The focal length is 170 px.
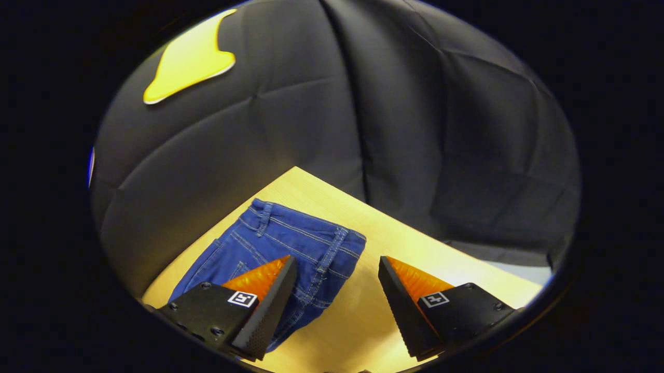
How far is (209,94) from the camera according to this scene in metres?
0.169
